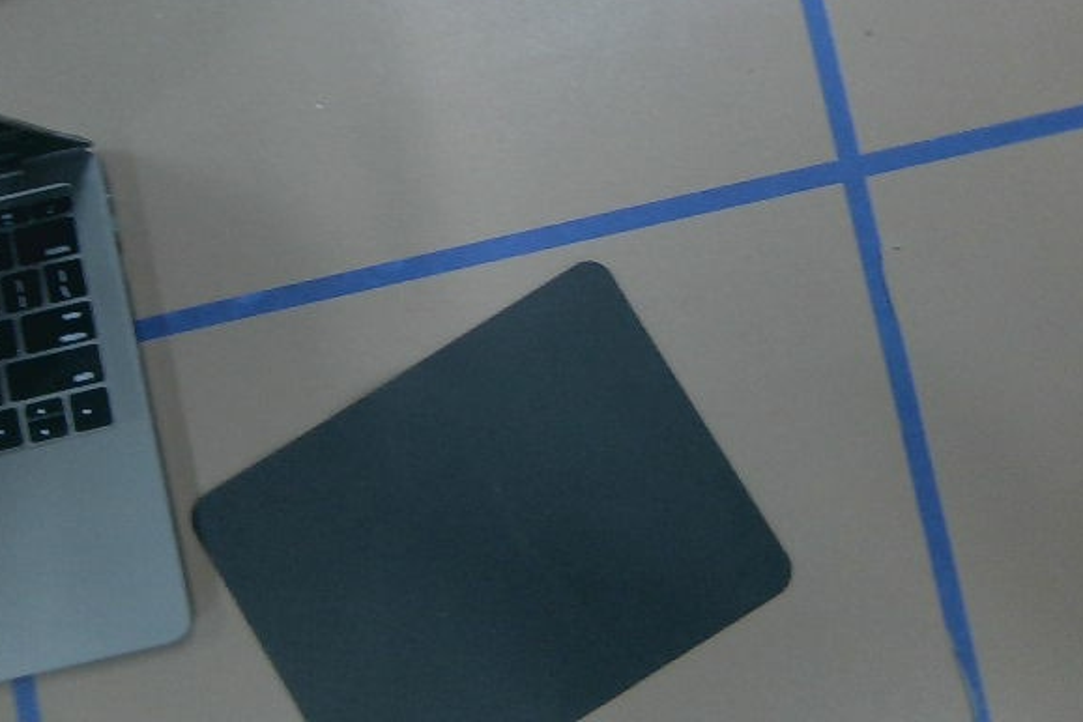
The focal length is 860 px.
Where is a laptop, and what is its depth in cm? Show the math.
Location: (36, 534)
Edges: (43, 129), (43, 670)
Size in pixels = 670 - 129 = 541 px
Actual size: about 22.4 cm
Distance = focal length * actual size / size in pixels = 860 * 22.4 / 541 = 35.6 cm
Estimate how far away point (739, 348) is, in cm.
36.9
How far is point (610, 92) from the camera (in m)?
0.375
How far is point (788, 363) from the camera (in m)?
0.368
